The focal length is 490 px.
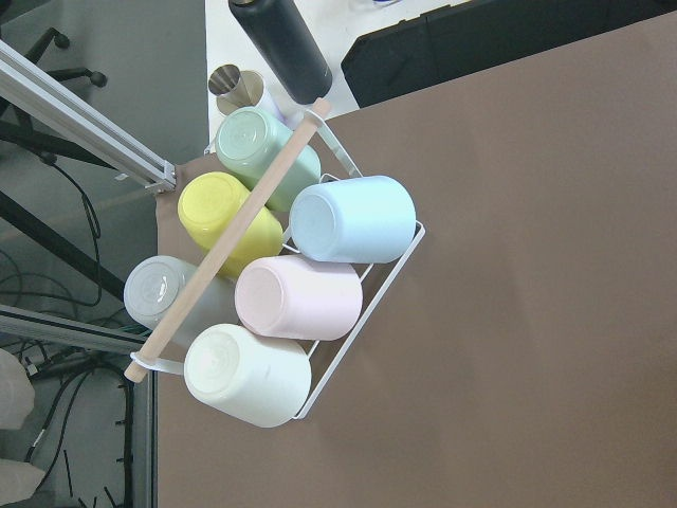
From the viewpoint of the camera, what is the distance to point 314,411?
47.7 cm

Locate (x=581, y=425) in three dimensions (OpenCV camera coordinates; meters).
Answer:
(0.198, 0.138, 0.402)

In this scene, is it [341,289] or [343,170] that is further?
[343,170]

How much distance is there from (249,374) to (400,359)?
0.570 feet

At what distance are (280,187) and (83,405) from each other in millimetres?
1310

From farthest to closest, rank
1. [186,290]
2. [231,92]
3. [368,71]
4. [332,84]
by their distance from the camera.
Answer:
[332,84] → [231,92] → [368,71] → [186,290]

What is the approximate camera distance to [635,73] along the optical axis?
474mm

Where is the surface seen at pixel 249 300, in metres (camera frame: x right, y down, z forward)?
(-0.066, 0.031, 0.358)

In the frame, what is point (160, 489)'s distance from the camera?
1.649 ft

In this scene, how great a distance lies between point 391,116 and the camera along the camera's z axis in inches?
21.63

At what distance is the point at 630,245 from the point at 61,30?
252.6 cm

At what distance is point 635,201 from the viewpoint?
0.440 metres

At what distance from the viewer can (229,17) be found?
813 mm

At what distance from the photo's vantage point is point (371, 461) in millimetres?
446

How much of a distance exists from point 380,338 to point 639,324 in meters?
0.223

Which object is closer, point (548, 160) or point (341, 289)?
point (341, 289)

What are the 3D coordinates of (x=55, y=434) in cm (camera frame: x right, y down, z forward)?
(-82.9, 52.0, 143.3)

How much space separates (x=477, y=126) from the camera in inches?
20.15

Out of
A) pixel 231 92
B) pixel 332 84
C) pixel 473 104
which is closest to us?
pixel 473 104

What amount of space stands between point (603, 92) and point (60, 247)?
1275 millimetres

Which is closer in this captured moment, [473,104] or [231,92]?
[473,104]

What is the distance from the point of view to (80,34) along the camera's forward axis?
2.142 meters

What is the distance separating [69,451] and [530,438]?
1.416 metres
